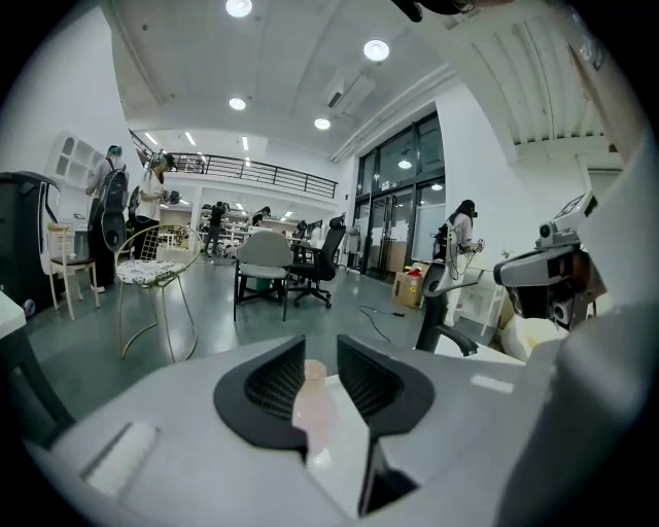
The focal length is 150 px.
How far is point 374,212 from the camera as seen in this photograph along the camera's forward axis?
4.755 meters

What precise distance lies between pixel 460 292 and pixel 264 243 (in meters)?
2.481

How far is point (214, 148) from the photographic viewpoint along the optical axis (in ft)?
16.522

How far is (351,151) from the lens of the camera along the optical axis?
5239 mm

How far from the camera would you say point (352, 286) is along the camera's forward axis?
10.328 ft

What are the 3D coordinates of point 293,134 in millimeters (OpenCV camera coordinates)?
(-1257, -4898, 4934)

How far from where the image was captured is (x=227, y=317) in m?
1.205

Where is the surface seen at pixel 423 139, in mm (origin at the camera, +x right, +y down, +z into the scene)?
(2623, -3311, 3159)

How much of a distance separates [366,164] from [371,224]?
2.571 metres

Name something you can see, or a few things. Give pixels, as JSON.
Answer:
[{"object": "bottle", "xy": [312, 396]}]

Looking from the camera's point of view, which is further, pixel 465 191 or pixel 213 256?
pixel 213 256

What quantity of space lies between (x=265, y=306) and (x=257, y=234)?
89.5 cm

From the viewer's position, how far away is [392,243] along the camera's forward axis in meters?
4.016

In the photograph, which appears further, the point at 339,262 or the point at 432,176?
the point at 339,262

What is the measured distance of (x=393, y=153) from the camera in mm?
4103

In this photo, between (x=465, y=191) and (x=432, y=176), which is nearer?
(x=465, y=191)

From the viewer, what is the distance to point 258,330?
1121 mm

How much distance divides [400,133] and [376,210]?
261.9cm
